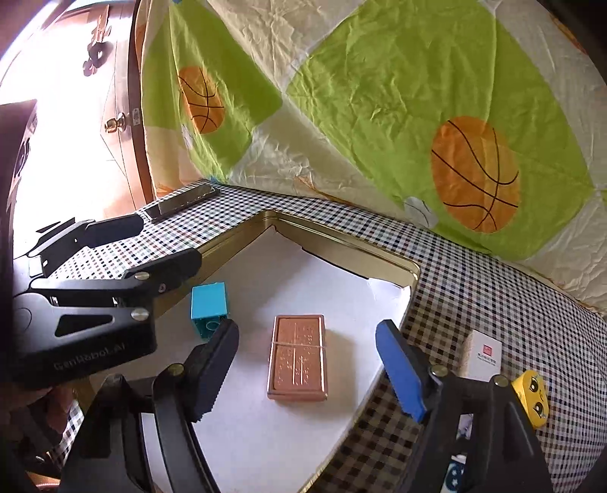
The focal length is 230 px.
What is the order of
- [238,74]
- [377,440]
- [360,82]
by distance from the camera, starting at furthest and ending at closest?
1. [238,74]
2. [360,82]
3. [377,440]

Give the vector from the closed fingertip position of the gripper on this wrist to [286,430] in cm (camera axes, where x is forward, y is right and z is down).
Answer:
(0.1, -1.5, 8.1)

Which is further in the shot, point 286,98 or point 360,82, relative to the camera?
point 286,98

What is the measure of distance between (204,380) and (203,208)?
15.19 inches

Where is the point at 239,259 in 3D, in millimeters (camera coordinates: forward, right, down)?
(261, -77, -2)

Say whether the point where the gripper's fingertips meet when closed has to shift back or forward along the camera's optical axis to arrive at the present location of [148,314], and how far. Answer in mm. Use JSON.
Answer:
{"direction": "back", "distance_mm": 57}

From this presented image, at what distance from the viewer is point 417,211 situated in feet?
1.076

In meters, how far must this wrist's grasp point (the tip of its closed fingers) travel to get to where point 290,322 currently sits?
0.061

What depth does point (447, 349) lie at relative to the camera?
0.187m

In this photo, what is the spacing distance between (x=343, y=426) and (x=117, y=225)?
0.720ft

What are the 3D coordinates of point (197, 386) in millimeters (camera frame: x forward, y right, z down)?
(64, -37, 42)

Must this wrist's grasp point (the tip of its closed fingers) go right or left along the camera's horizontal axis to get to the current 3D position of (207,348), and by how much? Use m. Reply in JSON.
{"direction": "left", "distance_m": 0.041}

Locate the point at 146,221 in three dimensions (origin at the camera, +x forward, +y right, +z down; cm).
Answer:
(36.0, -30.1, -7.5)

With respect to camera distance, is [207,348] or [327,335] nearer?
[207,348]

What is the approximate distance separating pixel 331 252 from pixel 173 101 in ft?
1.696

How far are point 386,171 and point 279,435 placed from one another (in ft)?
1.121

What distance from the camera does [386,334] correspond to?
94 mm

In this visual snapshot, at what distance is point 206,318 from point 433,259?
295mm

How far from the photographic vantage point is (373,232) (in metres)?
0.345

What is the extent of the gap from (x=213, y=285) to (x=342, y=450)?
0.171m

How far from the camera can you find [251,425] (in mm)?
131

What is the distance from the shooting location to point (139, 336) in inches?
2.67

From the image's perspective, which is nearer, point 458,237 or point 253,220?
point 253,220

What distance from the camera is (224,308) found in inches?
6.95

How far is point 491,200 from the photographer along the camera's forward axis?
0.241m

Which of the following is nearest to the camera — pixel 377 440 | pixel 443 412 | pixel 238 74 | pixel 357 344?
pixel 443 412

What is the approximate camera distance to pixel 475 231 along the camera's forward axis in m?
0.282
